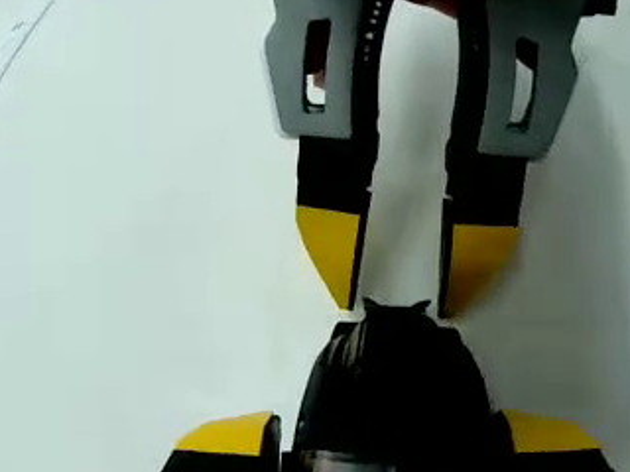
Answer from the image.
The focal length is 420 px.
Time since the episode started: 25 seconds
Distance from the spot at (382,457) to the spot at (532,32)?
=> 4.2 inches
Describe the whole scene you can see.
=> A shiny, dark, rounded object sits between my yellow-tipped fingers at the bottom of the view. Another gripper with grey and black fingers and yellow tips reaches in from the top, close to the object. Behind them is a plain, pale surface.
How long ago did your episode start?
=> 25 seconds ago
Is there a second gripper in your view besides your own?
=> Yes, there is.
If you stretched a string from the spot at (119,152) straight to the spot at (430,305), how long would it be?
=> 7.2 inches
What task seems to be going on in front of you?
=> Two grippers seem to be working together around one object, perhaps passing it from one to the other.
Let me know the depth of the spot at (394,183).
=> 7.1 inches
